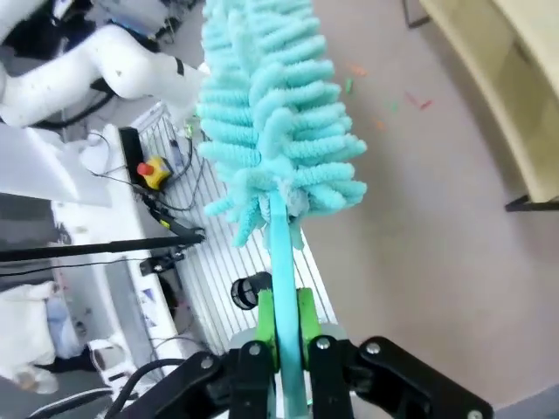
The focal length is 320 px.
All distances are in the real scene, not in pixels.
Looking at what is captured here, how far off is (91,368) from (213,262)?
1.451 meters

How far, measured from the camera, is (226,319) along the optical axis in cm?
89.6

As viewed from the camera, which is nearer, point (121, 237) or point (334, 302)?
point (334, 302)

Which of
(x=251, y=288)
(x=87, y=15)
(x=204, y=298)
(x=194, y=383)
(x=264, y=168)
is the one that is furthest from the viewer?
(x=87, y=15)

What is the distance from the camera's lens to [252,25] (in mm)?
159

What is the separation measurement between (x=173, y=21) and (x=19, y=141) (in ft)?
5.670

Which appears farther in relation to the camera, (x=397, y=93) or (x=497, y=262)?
(x=397, y=93)

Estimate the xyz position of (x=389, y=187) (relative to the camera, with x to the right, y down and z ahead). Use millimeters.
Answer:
(202, -51, 554)

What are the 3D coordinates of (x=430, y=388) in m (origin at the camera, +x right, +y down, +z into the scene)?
(0.051, 0.059, 0.087)

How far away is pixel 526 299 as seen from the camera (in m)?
0.433

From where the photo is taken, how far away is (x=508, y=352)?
441 millimetres

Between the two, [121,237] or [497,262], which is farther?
[121,237]

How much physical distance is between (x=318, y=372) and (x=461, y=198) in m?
0.508

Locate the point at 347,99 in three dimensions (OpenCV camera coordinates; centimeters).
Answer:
(13.4, -22.8, 58.5)

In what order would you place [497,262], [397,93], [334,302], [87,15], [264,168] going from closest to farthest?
[264,168]
[497,262]
[397,93]
[334,302]
[87,15]

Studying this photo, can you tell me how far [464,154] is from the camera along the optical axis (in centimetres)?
48.9

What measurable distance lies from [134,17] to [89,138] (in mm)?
1490

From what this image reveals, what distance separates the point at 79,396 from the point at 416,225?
54.87 inches

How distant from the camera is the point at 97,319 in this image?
0.937 m

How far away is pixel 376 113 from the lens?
0.560 metres

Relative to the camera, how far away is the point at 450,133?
0.499 metres

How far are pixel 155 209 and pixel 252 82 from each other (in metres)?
0.911

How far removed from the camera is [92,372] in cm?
167.1
